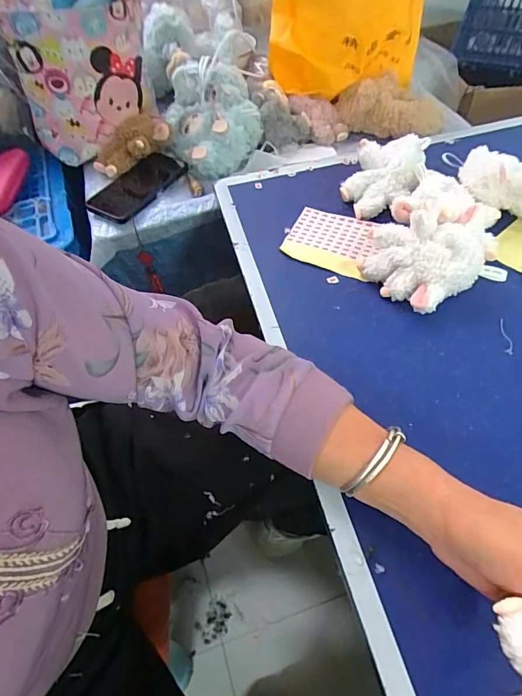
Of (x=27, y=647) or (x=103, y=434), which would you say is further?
(x=103, y=434)

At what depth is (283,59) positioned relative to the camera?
67.3 centimetres

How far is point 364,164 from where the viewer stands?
1.834 feet

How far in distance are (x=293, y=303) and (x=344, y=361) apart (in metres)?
0.10

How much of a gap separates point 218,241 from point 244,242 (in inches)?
4.63

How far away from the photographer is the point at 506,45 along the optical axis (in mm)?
1258

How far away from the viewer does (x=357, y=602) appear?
31.7 cm

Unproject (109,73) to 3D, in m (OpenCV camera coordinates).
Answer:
(-0.219, -0.398, 0.605)

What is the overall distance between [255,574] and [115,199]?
742mm

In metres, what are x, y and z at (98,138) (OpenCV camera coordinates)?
(-0.255, -0.328, 0.654)

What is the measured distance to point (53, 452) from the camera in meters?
0.29

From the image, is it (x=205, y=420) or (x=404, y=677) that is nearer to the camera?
(x=404, y=677)

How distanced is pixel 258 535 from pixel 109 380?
25.12 inches

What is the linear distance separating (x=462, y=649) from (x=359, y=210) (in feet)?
1.54

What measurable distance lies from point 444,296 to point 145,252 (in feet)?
1.38

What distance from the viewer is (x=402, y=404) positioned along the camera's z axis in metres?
0.41

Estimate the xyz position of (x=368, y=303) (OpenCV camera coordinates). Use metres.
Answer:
(0.123, -0.050, 0.478)

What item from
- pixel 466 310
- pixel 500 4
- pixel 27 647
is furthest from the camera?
pixel 500 4

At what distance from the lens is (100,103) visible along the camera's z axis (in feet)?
2.05

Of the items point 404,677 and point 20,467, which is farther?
point 404,677

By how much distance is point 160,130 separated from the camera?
64.2 cm

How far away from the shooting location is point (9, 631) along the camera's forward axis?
25.9 cm

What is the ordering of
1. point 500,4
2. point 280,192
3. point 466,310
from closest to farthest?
point 466,310, point 280,192, point 500,4
